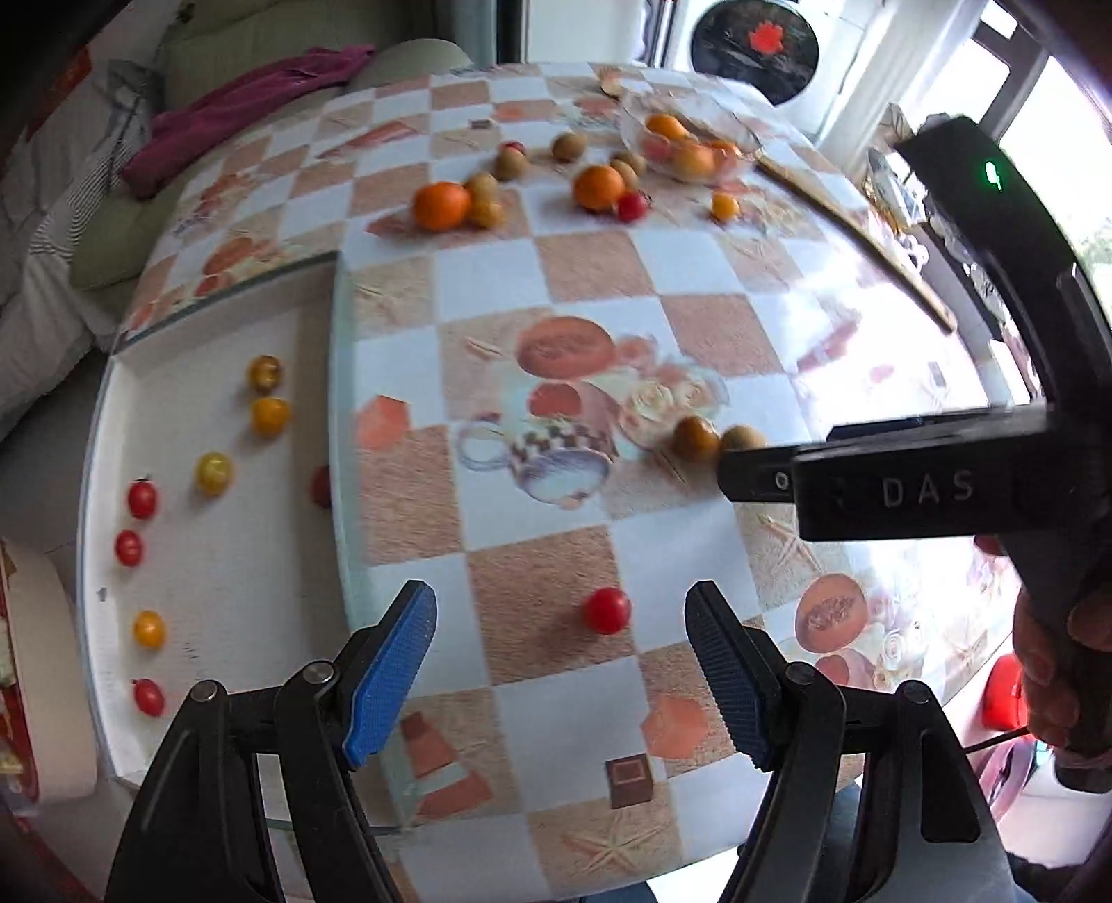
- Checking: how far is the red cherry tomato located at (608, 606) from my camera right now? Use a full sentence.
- Seen from the camera, the red cherry tomato located at (608, 606) lies at a depth of 16.9 centimetres.
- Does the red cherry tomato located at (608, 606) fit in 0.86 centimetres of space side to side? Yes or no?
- No.
